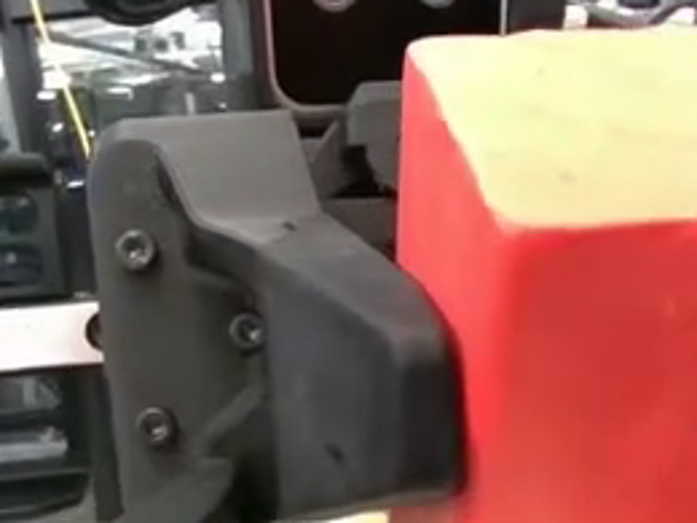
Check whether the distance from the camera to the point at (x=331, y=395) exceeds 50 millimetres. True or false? True.
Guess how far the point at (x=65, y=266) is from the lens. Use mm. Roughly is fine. 141
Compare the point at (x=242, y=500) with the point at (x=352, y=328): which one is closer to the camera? point at (x=352, y=328)
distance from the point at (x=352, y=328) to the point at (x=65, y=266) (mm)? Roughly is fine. 83
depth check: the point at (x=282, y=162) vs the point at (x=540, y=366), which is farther point at (x=282, y=162)
